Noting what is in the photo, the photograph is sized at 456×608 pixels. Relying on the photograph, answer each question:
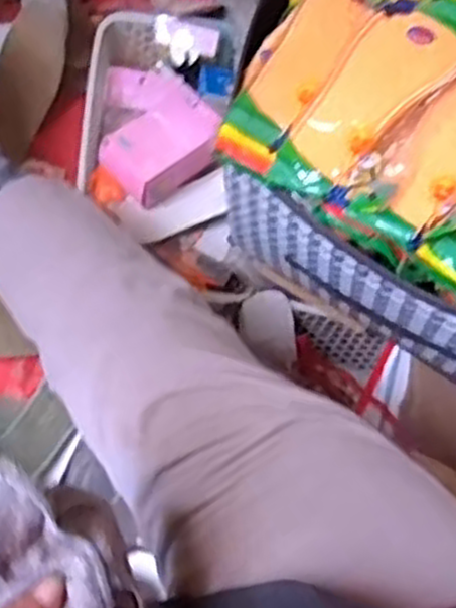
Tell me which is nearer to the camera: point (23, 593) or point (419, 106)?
point (23, 593)

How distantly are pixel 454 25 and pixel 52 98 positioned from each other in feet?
1.577

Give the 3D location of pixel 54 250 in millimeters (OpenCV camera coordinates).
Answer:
(-126, -39, 576)

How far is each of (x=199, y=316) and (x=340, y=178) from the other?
0.427ft

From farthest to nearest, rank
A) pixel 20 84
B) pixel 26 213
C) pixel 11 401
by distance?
pixel 20 84, pixel 11 401, pixel 26 213

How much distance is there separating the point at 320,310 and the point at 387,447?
274 mm

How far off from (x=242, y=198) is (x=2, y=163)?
248mm

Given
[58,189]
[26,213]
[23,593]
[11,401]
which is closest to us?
[23,593]

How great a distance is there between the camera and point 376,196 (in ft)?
1.735

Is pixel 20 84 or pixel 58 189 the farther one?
pixel 20 84

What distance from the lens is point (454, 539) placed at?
0.461 metres

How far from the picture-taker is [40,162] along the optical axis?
2.949ft

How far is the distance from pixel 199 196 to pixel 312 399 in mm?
331

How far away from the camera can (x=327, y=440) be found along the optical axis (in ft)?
1.596

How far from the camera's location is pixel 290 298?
0.771 m

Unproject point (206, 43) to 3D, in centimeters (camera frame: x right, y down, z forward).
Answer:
(-2.3, -27.0, 85.6)

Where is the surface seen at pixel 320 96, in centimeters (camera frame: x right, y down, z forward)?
(6.2, -14.0, 55.8)

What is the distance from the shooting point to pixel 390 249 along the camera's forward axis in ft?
1.776

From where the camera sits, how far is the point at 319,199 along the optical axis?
21.56 inches

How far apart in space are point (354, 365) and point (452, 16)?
1.254ft

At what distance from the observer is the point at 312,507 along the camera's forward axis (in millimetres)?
459

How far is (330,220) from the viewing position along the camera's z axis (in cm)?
55.1

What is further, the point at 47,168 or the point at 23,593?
the point at 47,168
